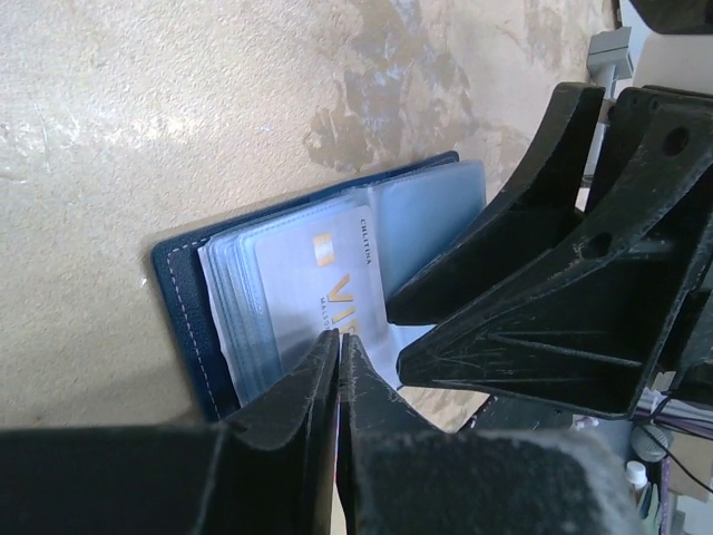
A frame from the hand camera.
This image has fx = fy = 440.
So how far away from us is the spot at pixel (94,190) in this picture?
10.9 centimetres
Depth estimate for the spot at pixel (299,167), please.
15.7 centimetres
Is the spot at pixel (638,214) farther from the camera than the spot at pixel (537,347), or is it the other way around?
The spot at pixel (537,347)
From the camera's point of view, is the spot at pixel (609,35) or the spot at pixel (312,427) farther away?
The spot at pixel (609,35)
